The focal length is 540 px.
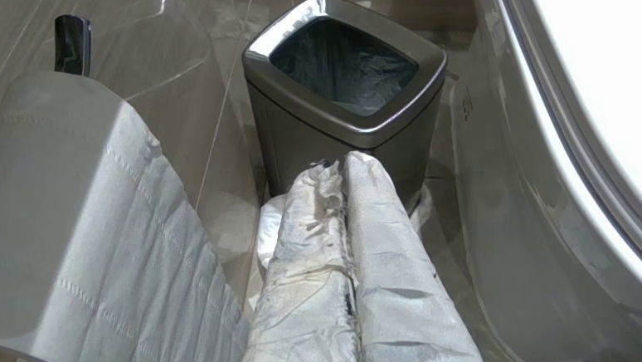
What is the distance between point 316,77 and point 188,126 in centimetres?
29.4

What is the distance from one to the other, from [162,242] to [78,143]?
0.217 ft

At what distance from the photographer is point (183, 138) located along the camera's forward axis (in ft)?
1.723

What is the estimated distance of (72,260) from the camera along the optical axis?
16.8cm

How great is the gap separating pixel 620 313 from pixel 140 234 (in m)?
0.363

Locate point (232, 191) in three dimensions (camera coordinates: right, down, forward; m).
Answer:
(-0.115, 0.014, 0.693)

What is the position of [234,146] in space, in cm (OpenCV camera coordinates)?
(-11.2, -4.4, 69.3)

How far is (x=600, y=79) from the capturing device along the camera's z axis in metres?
0.411

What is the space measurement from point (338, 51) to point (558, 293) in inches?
16.57

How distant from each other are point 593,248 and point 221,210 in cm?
41.1

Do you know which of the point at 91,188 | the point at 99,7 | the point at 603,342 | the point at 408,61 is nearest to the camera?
the point at 91,188

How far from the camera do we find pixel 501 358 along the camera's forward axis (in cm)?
74.2

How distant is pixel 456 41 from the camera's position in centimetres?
108.8

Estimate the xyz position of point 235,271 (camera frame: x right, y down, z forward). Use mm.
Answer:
(-117, 124, 723)

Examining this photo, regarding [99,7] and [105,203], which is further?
[99,7]

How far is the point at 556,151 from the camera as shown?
0.414 meters

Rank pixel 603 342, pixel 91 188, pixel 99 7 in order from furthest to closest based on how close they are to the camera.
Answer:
1. pixel 603 342
2. pixel 99 7
3. pixel 91 188

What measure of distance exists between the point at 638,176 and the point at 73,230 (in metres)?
0.345

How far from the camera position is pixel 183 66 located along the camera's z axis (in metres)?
0.518

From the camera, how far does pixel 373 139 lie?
631 mm

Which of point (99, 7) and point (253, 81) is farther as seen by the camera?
point (253, 81)

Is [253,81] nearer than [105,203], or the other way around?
[105,203]

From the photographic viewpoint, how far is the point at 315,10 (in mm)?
737
